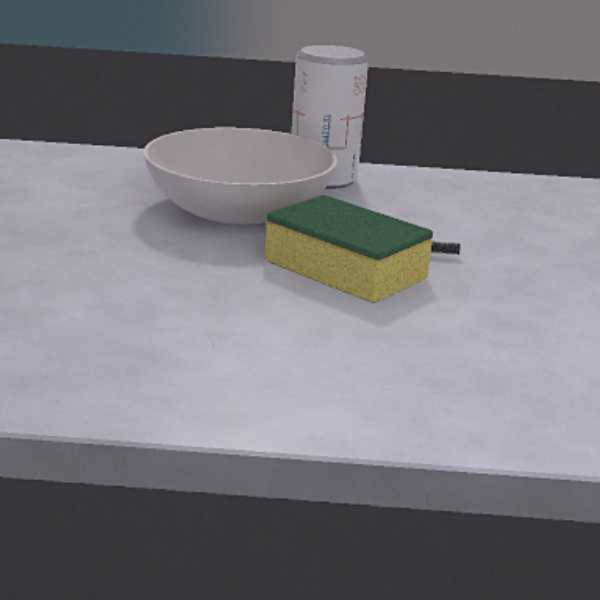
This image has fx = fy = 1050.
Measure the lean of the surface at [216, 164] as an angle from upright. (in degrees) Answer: 43
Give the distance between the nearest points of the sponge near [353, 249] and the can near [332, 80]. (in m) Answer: 0.130
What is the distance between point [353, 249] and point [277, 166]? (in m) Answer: 0.236
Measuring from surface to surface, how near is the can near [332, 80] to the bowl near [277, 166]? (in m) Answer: 0.011
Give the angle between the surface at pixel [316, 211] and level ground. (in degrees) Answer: 0
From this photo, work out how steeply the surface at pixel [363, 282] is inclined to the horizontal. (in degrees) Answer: 90
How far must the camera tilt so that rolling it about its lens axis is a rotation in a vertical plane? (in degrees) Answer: 24
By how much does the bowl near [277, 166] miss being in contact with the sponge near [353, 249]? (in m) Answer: 0.012
